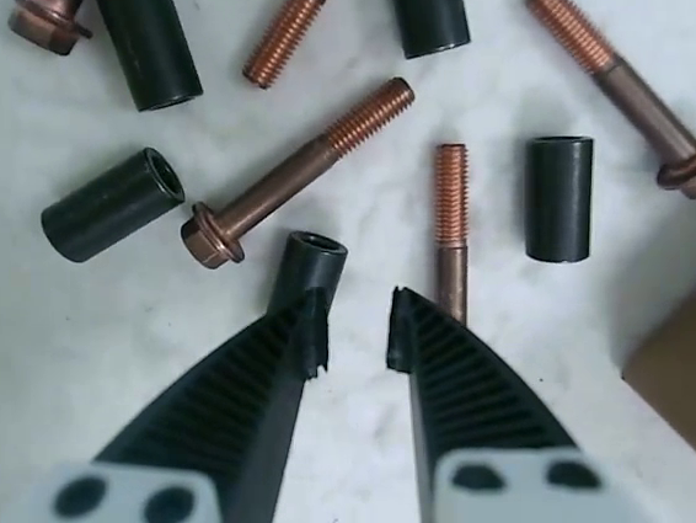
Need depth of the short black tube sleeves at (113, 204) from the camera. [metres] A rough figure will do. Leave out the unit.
0.14
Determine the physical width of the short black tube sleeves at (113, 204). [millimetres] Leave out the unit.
17
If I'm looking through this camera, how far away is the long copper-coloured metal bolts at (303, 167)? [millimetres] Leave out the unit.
150
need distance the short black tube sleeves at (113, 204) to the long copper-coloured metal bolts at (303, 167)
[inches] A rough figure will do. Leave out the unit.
2
